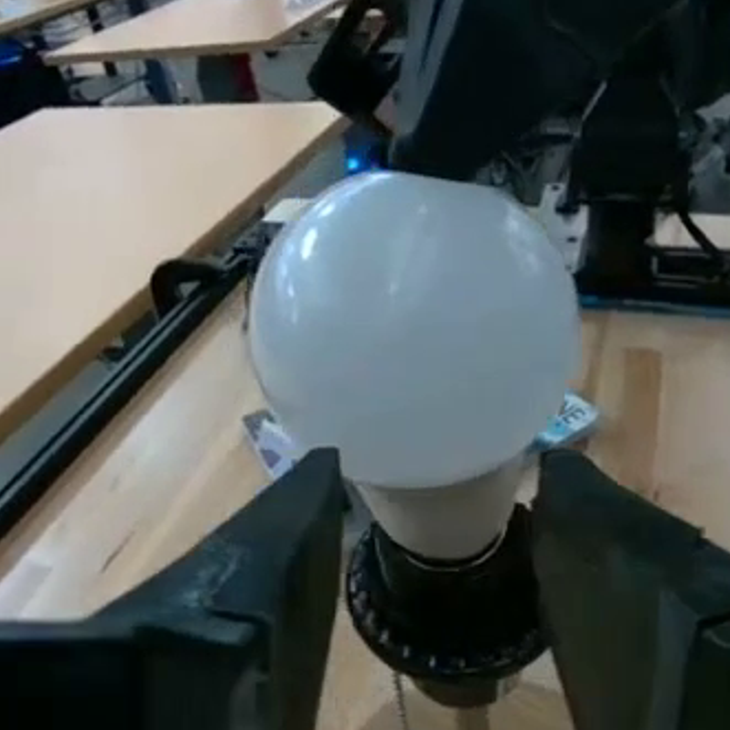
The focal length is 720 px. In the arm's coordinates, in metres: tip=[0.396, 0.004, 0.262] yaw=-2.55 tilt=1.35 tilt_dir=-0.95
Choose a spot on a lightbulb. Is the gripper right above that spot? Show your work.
Lightbulb: pixel (411, 316)
Spot straight below the gripper: (441, 483)
Gap right in the picture ≈ -0.002 m
Gap up in the picture ≈ 0.010 m
Picture right, in the arm's axes = (cos(yaw), sin(yaw)) = (cos(-2.55), sin(-2.55)) = (-0.830, -0.558)
Picture up, in the arm's axes = (-sin(yaw), cos(yaw)) = (0.558, -0.830)
Move = gap right × picture right + gap up × picture up = -0.002 × (-0.830, -0.558) + 0.010 × (0.558, -0.830) = (0.007, -0.007) m
Goal = tip + move = (0.396, 0.004) + (0.007, -0.007) = (0.403, -0.003) m
Length of the move = √(0.007² + (-0.007)²) = 0.010 m
Lined up (within 0.02 m)? 0.010 < 0.02, so yes
